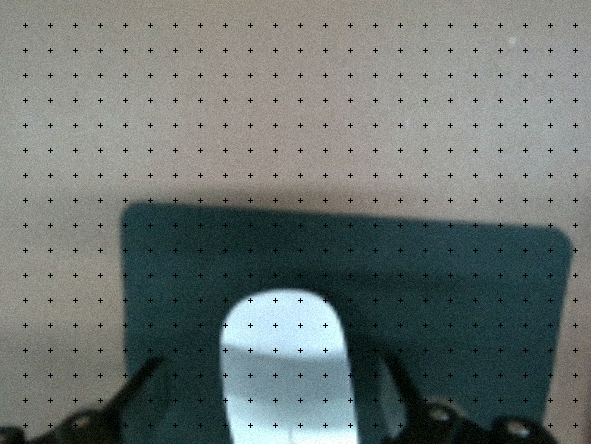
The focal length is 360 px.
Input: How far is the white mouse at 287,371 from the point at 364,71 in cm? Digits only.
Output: 13.3
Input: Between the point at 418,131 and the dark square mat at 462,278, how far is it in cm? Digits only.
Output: 6.8
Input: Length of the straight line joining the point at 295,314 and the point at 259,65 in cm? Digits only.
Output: 11.0
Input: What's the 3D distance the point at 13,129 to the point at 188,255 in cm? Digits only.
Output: 10.8
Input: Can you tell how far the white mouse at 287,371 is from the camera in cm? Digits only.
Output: 15.7
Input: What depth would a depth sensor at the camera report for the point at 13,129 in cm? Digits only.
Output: 17.7
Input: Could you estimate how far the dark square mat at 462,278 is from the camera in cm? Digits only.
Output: 16.0
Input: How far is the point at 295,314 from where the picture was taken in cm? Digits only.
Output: 15.9
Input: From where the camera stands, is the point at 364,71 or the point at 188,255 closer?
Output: point at 364,71
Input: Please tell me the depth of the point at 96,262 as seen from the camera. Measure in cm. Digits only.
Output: 18.3
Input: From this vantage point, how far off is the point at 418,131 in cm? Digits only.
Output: 15.1
